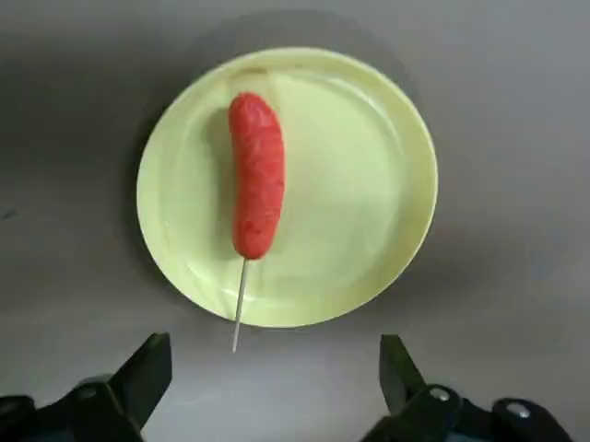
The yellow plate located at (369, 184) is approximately 17.9 centimeters in width.
